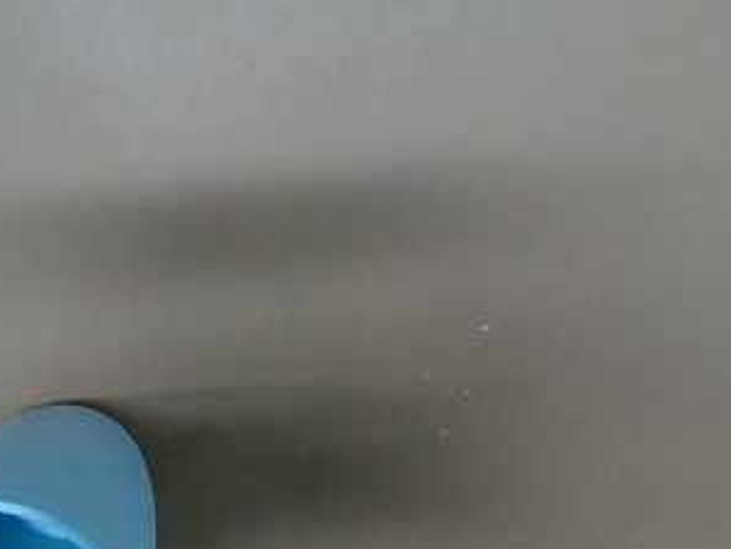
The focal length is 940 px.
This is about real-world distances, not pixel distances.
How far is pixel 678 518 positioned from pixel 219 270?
19.1cm

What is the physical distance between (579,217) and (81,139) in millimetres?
164

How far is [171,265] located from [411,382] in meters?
0.092

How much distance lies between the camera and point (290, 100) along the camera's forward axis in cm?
30.0

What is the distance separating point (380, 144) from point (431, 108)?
2.0cm

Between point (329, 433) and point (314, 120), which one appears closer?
point (314, 120)

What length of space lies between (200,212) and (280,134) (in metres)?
0.036

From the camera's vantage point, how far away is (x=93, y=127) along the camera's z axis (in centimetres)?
29.5

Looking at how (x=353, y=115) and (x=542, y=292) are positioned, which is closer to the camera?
(x=353, y=115)

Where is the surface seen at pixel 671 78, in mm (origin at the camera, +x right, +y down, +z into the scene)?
(97, -62, 312)

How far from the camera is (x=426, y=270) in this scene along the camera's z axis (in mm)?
318

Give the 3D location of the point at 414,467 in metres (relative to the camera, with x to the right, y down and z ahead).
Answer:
(0.017, 0.069, 0.335)

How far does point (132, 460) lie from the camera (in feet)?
0.982

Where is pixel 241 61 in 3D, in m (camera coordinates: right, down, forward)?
(-0.039, -0.066, 0.296)

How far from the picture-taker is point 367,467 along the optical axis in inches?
13.12

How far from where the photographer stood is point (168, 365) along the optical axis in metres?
0.316

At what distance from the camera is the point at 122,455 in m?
0.289

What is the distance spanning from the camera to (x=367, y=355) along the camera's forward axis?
0.323m

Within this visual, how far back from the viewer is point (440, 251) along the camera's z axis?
317mm

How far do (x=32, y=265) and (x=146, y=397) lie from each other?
0.193 ft
